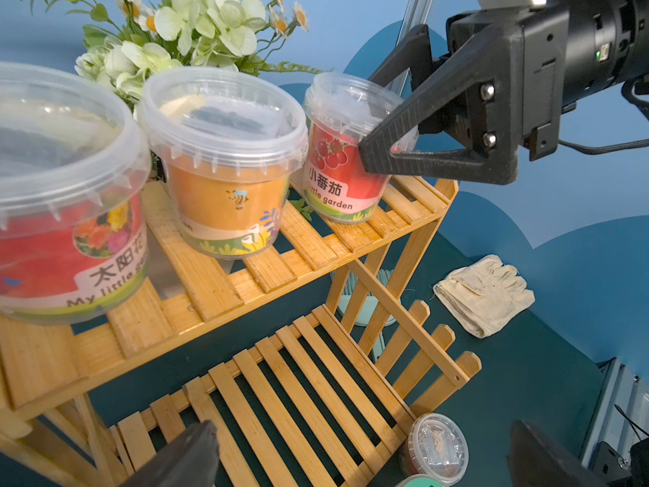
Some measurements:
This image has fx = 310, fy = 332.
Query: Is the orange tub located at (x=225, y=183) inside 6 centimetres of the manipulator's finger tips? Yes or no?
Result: No.
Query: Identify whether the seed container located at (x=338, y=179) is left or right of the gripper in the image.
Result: Left.
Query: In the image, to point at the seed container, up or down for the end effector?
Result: Up.
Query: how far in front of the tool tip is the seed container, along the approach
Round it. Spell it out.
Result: Eleven centimetres.
